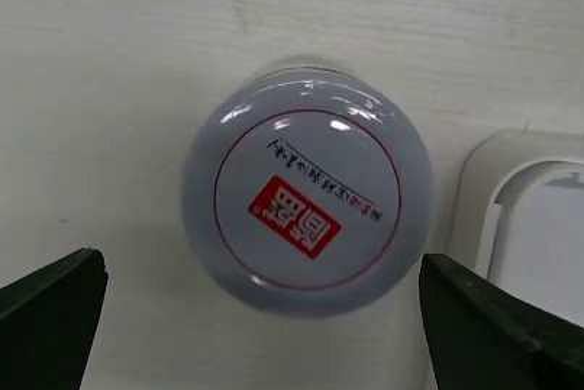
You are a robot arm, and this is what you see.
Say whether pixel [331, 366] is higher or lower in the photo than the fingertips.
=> lower
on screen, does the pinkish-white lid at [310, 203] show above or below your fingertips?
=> above
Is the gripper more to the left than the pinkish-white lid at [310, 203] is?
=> yes
